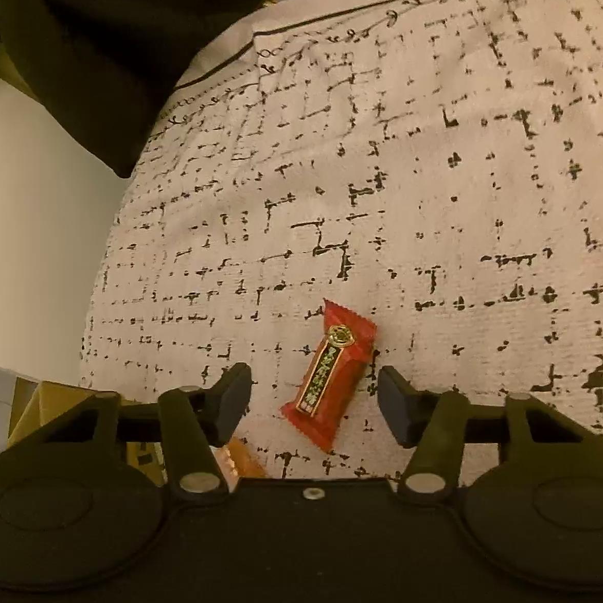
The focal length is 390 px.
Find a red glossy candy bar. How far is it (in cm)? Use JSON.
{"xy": [332, 379], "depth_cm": 17.8}
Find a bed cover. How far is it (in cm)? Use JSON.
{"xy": [484, 187], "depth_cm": 17.5}
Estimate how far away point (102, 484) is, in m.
0.050
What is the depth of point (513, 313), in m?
0.146
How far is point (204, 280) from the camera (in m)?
0.285
